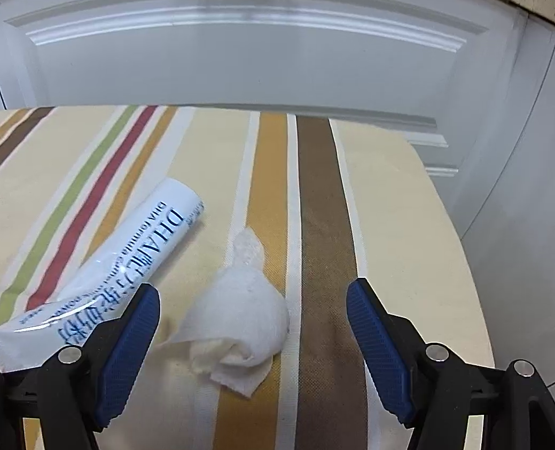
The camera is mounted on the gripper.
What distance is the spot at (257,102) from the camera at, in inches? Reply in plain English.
16.1 inches, roughly.
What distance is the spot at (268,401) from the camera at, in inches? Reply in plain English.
4.8 inches, roughly.
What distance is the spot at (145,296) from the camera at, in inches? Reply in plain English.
4.1 inches, roughly.
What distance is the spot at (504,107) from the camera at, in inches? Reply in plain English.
16.5 inches, roughly.
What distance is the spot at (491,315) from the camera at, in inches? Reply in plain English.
18.8 inches, roughly.
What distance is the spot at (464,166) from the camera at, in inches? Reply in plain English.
20.7 inches, roughly.
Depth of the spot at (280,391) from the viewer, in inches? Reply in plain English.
Somewhere near 4.9 inches.
